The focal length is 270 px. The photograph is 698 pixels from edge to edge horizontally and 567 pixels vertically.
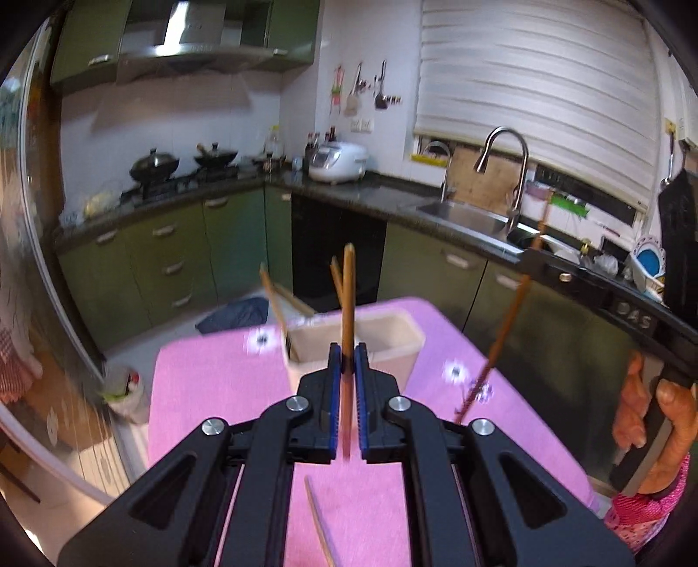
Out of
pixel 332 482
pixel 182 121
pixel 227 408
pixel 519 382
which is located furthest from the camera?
pixel 182 121

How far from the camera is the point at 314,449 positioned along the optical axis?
2.56 inches

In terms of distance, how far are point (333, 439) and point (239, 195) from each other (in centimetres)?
154.7

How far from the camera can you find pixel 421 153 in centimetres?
138.6

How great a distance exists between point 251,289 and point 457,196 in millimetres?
1408

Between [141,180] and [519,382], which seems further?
[141,180]

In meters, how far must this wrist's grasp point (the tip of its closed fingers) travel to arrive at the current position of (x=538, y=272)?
0.137

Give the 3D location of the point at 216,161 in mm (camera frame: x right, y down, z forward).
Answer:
(-783, -752, 1357)

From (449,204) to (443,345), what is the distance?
0.889 meters

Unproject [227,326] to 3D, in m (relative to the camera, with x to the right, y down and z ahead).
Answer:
(-0.713, 0.244, 1.499)

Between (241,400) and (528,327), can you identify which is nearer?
(241,400)

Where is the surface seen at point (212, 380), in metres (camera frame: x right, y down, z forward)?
(-0.216, 0.151, 0.377)

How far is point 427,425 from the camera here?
66 millimetres

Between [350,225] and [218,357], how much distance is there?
0.830m

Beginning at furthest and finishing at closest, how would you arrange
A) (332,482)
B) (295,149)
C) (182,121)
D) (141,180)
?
(295,149)
(182,121)
(141,180)
(332,482)

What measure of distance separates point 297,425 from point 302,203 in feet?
4.315

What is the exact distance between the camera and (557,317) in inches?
24.73

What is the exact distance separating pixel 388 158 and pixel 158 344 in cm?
177.4

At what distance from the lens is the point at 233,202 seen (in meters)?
1.369

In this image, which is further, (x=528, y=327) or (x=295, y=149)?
(x=295, y=149)

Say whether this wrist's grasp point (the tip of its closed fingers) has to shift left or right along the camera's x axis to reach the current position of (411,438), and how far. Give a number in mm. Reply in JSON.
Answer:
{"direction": "right", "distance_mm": 18}

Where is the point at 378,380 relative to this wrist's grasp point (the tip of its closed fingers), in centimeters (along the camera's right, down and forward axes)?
(1.2, -0.1, -3.8)

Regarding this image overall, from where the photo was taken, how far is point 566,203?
0.892m

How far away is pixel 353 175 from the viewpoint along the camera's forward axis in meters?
1.354

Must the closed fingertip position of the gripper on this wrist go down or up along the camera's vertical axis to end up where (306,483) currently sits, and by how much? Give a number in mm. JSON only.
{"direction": "down", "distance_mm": 204}

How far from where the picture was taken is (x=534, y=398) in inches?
29.43

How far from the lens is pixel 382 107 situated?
1347 millimetres
